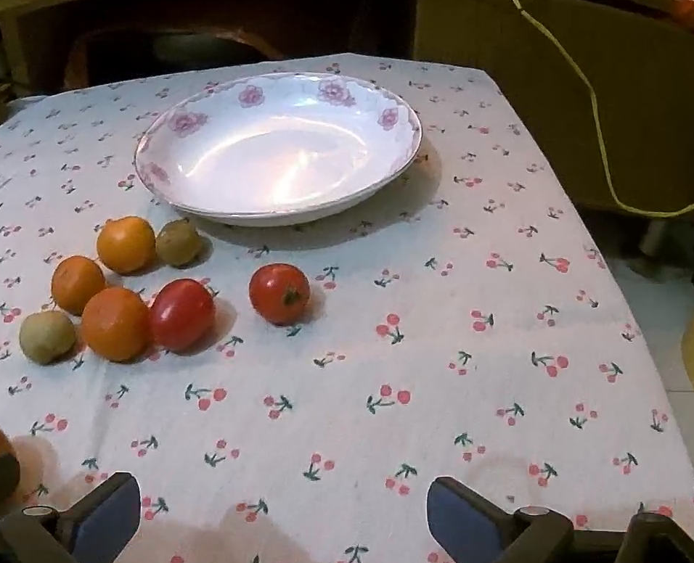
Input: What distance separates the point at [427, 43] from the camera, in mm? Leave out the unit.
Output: 494
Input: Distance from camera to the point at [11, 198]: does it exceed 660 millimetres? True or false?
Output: false
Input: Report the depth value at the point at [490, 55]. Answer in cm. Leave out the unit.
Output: 49.3
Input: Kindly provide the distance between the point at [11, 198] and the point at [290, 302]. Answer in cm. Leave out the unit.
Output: 26.3
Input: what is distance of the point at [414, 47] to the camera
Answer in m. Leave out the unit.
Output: 0.500
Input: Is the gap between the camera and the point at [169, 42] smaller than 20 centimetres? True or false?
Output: false
